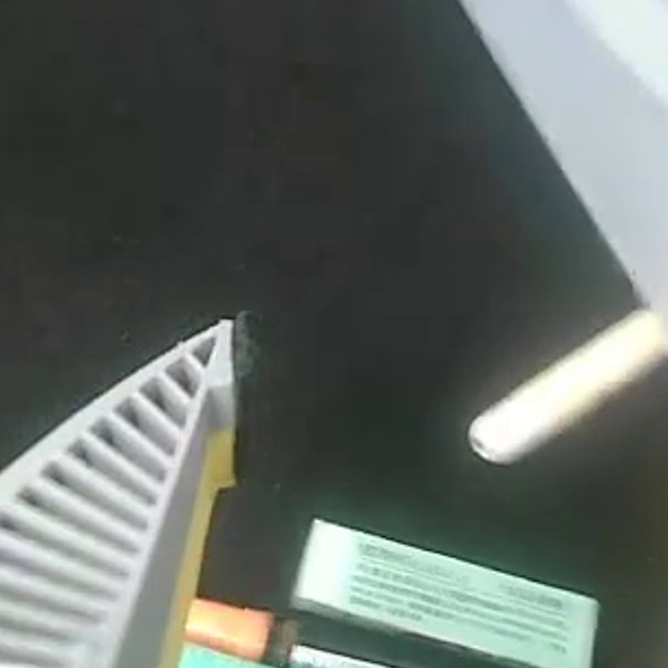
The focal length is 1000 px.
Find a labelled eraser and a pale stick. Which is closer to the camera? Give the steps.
Labelled eraser: at (446, 598), depth ≈ 21.7 cm
Pale stick: at (574, 391), depth ≈ 25.8 cm
Comparison: 21.7 < 25.8
Closer: labelled eraser
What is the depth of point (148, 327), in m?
0.259
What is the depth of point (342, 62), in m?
0.320
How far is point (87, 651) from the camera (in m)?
0.083
